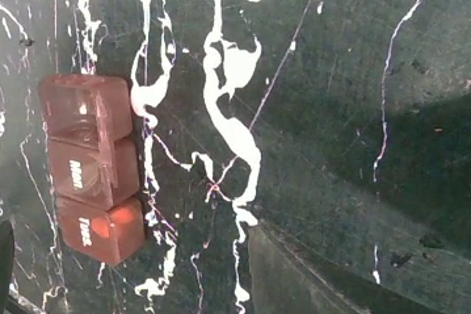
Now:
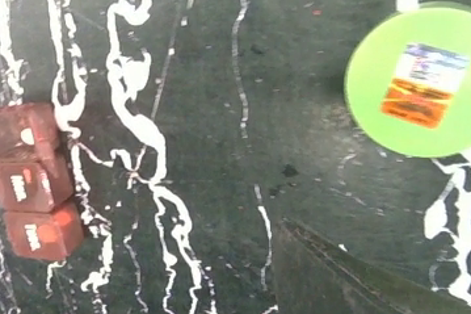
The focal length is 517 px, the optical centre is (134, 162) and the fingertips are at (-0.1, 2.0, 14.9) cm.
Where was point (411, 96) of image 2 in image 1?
out of view
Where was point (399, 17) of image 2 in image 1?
out of view
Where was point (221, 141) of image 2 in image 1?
[338, 177]
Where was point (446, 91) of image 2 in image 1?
out of view
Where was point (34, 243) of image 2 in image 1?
[86, 239]
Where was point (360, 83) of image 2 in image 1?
out of view
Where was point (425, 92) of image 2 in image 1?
out of view
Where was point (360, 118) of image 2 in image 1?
out of view
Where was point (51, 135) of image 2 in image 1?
[122, 121]
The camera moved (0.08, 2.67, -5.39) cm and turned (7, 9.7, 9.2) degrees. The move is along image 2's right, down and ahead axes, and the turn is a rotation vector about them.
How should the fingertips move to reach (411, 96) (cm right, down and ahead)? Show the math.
Same point in image 1: out of view, so can't triangulate
Estimated depth: about 16.7 cm
Right of the camera: about 9.1 cm
Down from the camera: about -2.2 cm
Offset = (right, down, depth) - fingertips = (9.1, -2.2, 16.7) - (-0.1, 2.0, 14.9) = (9.2, -4.2, 1.8) cm
Between the fingers? no
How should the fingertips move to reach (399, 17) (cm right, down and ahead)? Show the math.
Same point in image 1: out of view, so can't triangulate
Estimated depth: about 16.1 cm
Right of the camera: about 8.4 cm
Down from the camera: about -4.6 cm
Offset = (right, down, depth) - fingertips = (8.4, -4.6, 16.1) - (-0.1, 2.0, 14.9) = (8.5, -6.6, 1.2) cm
Between the fingers? no
